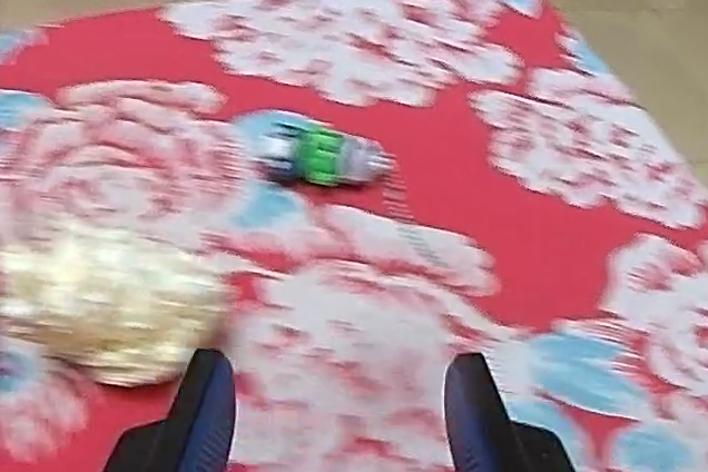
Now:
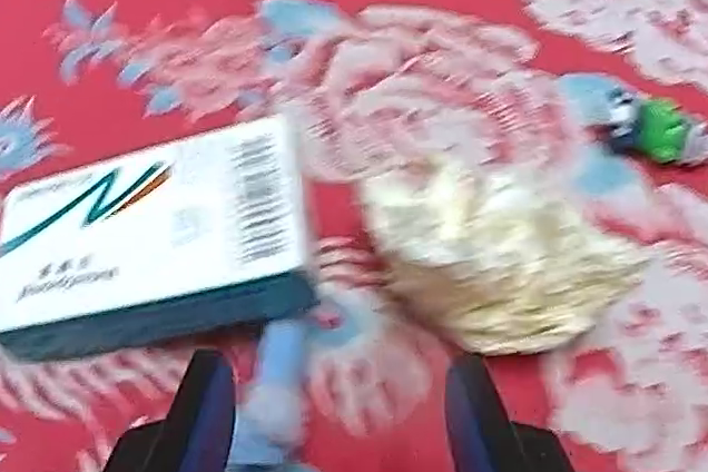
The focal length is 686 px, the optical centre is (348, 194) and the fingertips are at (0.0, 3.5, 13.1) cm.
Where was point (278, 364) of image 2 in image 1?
out of view
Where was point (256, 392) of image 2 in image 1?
out of view
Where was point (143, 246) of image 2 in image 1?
out of view
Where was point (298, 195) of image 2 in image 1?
out of view
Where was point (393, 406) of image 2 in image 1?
[56, 436]
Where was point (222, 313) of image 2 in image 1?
out of view
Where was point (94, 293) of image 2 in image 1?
out of view
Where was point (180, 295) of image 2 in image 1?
out of view
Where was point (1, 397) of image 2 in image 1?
out of view
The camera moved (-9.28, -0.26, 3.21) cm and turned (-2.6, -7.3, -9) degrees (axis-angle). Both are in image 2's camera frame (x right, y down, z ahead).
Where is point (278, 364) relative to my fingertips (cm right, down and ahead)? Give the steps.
In image 1: out of view, so can't triangulate
Depth by eye ≈ 16.5 cm
Right of the camera = (x − centre x) × depth ÷ focal length = (278 − 348) × 16.5 ÷ 686 = -1.7 cm
Down from the camera = (y − centre y) × depth ÷ focal length = (364 − 194) × 16.5 ÷ 686 = 4.1 cm
Offset = (right, down, depth) − fingertips = (-1.7, 4.1, 16.5) − (0.0, 3.5, 13.1) = (-1.7, 0.6, 3.4) cm
Would the fingertips close on that exact spot? no
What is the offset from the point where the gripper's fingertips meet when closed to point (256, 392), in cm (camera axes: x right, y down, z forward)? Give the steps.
In image 1: out of view, so can't triangulate
Depth by eye ≈ 15.9 cm
Right of the camera ≈ -2.2 cm
Down from the camera ≈ 4.8 cm
Offset = (right, down, depth) − fingertips = (-2.2, 4.8, 15.9) − (0.0, 3.5, 13.1) = (-2.2, 1.3, 2.8) cm
Would the fingertips close on that exact spot? no
